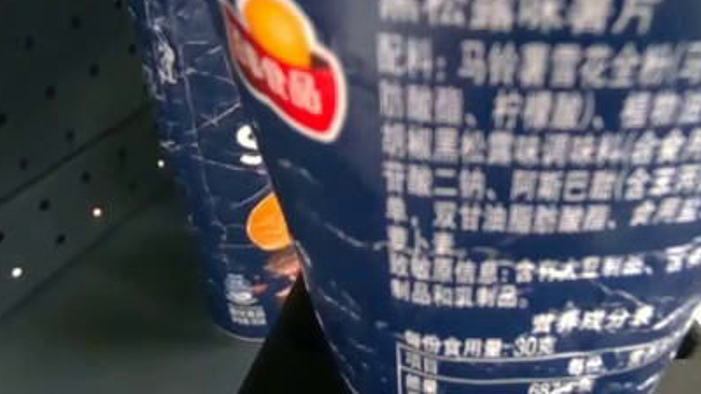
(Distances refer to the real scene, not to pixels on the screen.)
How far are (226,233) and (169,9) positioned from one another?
0.295 feet

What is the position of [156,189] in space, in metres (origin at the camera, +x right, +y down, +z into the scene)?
(-0.110, -0.004, 0.347)

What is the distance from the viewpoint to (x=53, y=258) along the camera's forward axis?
29.6cm

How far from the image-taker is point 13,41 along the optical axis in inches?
9.72

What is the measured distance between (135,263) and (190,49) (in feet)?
0.574

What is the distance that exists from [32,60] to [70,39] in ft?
0.067

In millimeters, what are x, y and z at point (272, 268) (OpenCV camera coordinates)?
(-31, 30, 243)

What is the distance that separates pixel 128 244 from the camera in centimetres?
32.4

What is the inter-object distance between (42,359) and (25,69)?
12.7 cm

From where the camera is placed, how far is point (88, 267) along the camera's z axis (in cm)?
31.1

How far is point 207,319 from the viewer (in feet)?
0.960

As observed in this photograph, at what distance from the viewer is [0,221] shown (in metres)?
0.266

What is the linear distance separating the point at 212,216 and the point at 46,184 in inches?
4.22

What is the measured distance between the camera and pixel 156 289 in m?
0.304

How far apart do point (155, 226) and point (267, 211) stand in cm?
13.9

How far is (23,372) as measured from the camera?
26.6cm

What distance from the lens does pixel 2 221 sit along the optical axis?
26.7cm

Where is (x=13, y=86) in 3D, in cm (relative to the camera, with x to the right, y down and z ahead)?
(-13.7, -4.5, 25.3)
